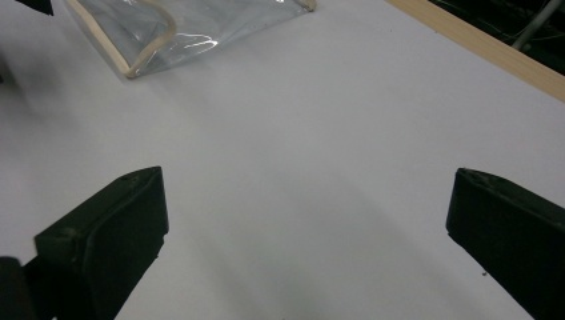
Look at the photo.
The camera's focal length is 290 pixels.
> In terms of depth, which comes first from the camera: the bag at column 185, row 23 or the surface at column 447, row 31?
the bag at column 185, row 23
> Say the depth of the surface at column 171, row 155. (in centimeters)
24.1 centimeters
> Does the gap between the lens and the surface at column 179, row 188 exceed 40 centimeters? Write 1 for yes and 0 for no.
0
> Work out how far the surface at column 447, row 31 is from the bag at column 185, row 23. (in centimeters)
35.0 centimeters
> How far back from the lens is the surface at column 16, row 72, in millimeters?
282 millimeters
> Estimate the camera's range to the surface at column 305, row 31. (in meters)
0.347 meters
